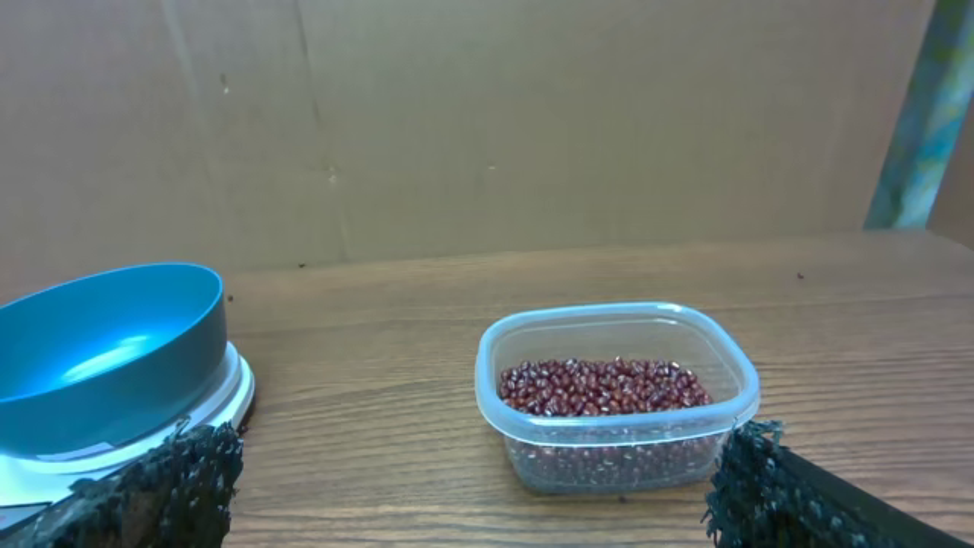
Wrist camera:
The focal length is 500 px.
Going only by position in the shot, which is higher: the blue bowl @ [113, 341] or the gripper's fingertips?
The blue bowl @ [113, 341]
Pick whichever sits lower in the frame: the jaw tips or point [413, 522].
Point [413, 522]
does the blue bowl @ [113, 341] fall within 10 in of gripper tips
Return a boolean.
False
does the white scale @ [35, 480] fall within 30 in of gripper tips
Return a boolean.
True
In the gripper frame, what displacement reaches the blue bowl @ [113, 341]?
11.8 in to the left, 5.7 in down, 10.3 in forward
